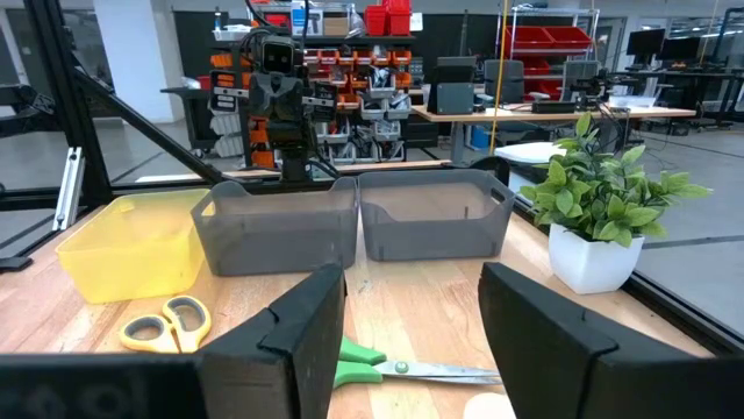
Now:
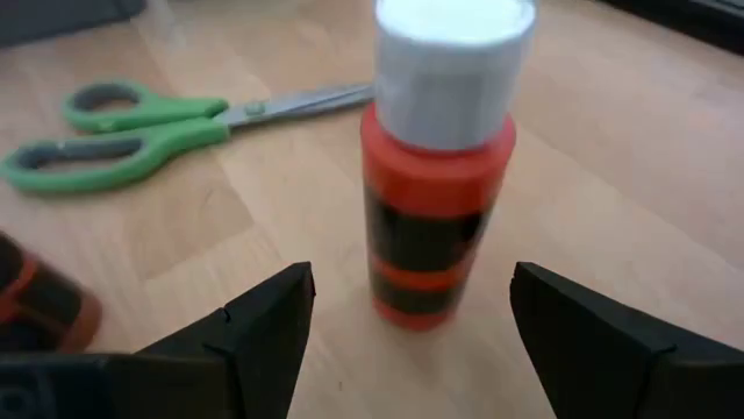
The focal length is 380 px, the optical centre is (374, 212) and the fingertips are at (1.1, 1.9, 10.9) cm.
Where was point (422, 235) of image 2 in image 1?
out of view
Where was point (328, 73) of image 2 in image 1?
[456, 351]
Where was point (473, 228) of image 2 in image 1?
out of view
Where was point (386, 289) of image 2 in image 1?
out of view
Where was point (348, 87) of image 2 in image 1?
[466, 369]
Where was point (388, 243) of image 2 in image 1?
out of view
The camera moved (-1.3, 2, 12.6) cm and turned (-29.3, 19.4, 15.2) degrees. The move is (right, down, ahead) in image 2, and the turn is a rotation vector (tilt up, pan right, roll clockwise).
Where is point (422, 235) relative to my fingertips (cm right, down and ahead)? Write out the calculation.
Same point in image 1: out of view, so can't triangulate
Depth by eye ≈ 8.9 cm
Right of the camera = (x - centre x) × depth / focal length = (422 - 374) × 8.9 / 380 = 1.1 cm
Down from the camera = (y - centre y) × depth / focal length = (235 - 212) × 8.9 / 380 = 0.5 cm
Offset = (right, down, depth) - fingertips = (1.1, 0.5, 8.9) - (1.1, 1.9, 10.9) = (0.0, -1.4, -2.0) cm
If I closed now, would that point be between the fingertips? no
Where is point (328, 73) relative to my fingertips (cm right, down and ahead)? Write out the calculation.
Same point in image 1: (456, 351)
Lens distortion: small
With the camera's turn undone = (456, 351) rotated by (29.3, -19.4, -15.2) degrees = (330, 142)
Parallax in y = 142 - 73 = 69 px
Pixels from centre = 142 - 212 = -70 px
Depth = (focal length × move down - pixels from centre × move ahead) / parallax = (380 × 2 - (-70) × 12.6) / 69 = (760 - (-882)) / 69 = 1642 / 69 = 23.8 cm
Right of the camera = (x - centre x) × depth / focal length = (328 - 374) × 23.8 / 380 = -2.9 cm
Down from the camera = (y - centre y) × depth / focal length = (73 - 212) × 23.8 / 380 = -8.7 cm
Offset = (right, down, depth) - fingertips = (-2.9, -8.7, 23.8) - (1.1, 1.9, 10.9) = (-4.0, -10.6, 12.9) cm
If I closed now, would that point be between the fingertips? no
